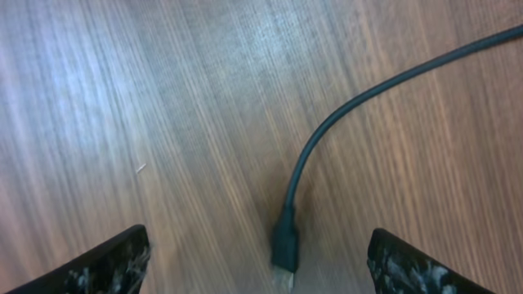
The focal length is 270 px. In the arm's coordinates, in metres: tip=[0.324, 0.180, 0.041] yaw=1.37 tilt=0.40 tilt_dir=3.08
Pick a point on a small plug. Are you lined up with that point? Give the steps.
Small plug: at (283, 242)
Where the gripper would land: (266, 201)
Gap right in the picture: about 0.010 m
Gap up in the picture: about -0.023 m
Picture right, in the arm's axes = (cos(yaw), sin(yaw)) = (cos(1.37), sin(1.37)) = (0.199, 0.980)
Picture up, in the arm's axes = (-sin(yaw), cos(yaw)) = (-0.980, 0.199)
Move = gap right * picture right + gap up * picture up = 0.010 * (0.199, 0.980) + (-0.023) * (-0.980, 0.199) = (0.025, 0.005) m
Goal = tip + move = (0.324, 0.180) + (0.025, 0.005) = (0.349, 0.185) m
Length of the move = sqrt(0.025^2 + 0.005^2) = 0.025 m
Lined up (within 0.02 m)? 0.025 >= 0.02, so no
